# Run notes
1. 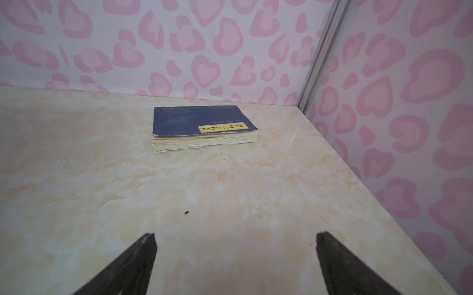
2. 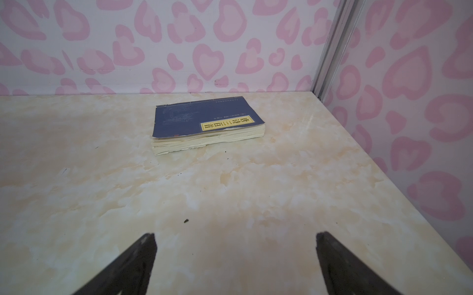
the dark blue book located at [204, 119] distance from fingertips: 0.237 metres.
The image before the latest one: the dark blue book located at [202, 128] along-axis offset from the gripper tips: 0.227 metres.
